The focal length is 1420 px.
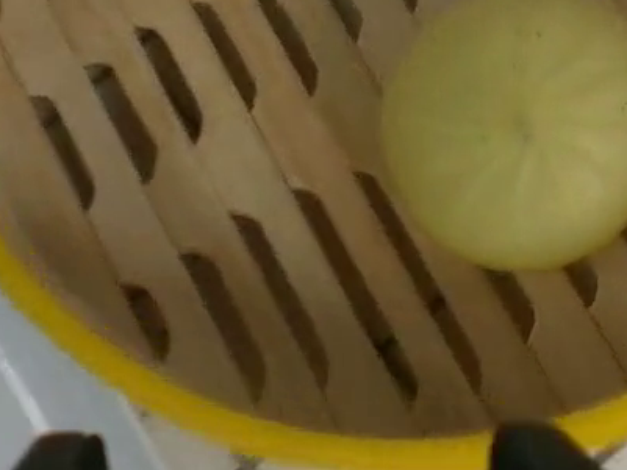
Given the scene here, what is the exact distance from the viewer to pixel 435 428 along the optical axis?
30.7 cm

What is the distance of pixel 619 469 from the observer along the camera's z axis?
337mm

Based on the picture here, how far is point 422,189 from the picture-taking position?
30.9cm

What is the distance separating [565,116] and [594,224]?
0.076ft

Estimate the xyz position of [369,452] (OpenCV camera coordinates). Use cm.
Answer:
(1.1, 4.2, 27.5)

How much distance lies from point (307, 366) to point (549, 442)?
7.94 inches

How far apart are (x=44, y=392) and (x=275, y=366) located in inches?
2.80

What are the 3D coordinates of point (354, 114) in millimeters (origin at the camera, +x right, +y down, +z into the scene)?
(10, -29, 337)

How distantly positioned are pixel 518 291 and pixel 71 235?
10.2 cm

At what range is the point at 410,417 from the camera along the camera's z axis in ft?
1.010

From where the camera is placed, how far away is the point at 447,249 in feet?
1.037

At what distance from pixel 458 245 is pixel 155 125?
0.080 meters

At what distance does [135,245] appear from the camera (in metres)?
0.322

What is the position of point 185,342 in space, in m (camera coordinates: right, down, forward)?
(-0.028, 0.024, 0.314)

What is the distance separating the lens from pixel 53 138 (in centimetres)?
33.9

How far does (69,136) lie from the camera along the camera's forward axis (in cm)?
34.0

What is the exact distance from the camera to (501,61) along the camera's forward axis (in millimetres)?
304

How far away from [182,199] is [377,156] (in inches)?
1.84
